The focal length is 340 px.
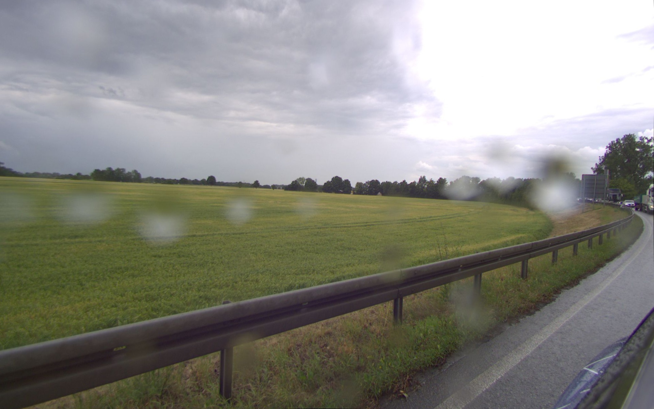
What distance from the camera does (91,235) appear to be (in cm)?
1801

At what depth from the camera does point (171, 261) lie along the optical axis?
1218 centimetres

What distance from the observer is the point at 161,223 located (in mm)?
25083

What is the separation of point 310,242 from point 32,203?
3436cm

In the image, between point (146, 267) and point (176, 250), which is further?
point (176, 250)

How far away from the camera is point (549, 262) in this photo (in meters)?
7.52

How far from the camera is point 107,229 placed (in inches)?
787

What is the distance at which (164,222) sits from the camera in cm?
2518

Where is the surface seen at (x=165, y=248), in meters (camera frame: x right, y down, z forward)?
(-7.20, 2.12, 15.50)

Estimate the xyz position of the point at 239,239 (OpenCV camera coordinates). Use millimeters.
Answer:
(-4669, 2076, 18974)

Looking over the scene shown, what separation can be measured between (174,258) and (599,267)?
42.9 feet

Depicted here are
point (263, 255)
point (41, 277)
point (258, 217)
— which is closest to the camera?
point (41, 277)

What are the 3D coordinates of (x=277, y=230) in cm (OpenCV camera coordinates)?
(-314, 202, 2333)

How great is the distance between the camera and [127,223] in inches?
951

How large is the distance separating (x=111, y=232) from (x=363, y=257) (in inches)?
562

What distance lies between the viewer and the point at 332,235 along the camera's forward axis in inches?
876

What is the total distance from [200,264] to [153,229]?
1067cm

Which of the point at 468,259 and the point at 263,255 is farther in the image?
the point at 468,259

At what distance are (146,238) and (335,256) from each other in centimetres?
1045

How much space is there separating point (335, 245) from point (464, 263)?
646cm

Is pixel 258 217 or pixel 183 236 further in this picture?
pixel 258 217

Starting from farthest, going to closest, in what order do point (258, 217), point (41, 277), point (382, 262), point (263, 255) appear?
1. point (258, 217)
2. point (263, 255)
3. point (382, 262)
4. point (41, 277)

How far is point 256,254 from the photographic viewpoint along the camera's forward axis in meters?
15.0
